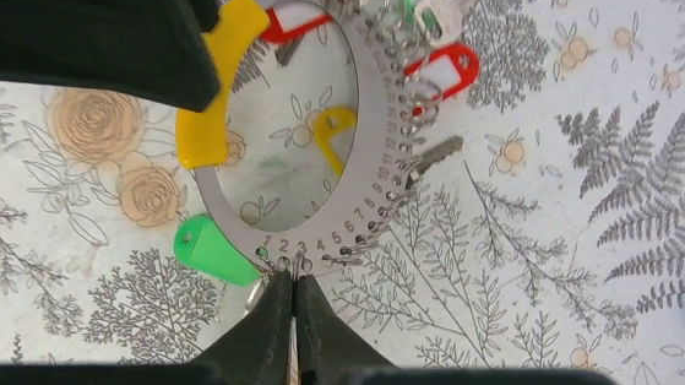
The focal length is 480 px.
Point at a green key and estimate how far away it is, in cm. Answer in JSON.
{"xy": [201, 248], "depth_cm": 20.2}
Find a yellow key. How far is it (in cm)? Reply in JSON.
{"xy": [201, 131], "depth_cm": 16.0}
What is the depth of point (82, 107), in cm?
20.9
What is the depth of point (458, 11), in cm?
22.1
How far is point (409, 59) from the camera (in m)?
0.217
